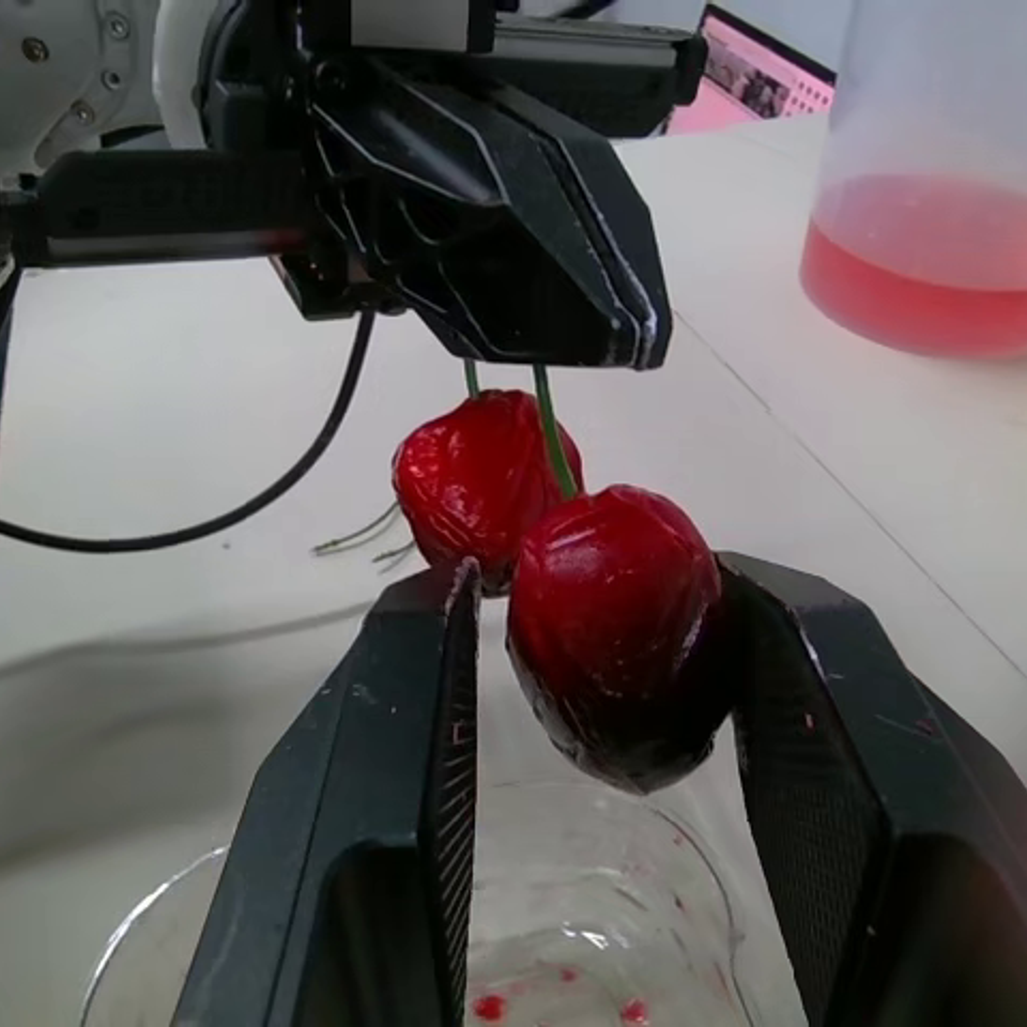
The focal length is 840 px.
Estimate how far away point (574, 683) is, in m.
0.080
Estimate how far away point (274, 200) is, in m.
0.123
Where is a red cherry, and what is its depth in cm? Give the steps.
Pixel: (473, 480)
Edge pixels: (407, 516), (555, 475)
Size in pixels = √((555 − 407)² + (516 − 475)²) = 154 px
Physical size ≈ 1.9 cm
Distance = focal length × physical size ÷ size in pixels = 840 × 1.9 ÷ 154 = 10.4 cm
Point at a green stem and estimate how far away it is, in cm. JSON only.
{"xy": [555, 439], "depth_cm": 10.4}
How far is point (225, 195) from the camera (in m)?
0.122
